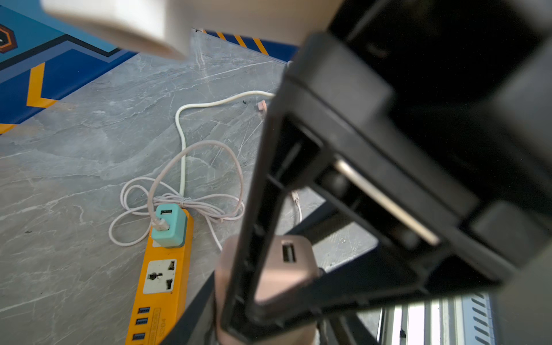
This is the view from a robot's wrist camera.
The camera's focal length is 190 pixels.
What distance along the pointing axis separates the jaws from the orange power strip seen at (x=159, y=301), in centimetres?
7.3

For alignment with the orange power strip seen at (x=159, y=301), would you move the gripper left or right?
left

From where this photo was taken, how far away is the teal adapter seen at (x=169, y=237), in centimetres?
22.1

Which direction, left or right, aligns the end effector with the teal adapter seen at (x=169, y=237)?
left

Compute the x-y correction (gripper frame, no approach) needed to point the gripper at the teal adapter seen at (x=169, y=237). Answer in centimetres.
left by 11.4, down by 7.7

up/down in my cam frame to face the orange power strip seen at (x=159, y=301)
down

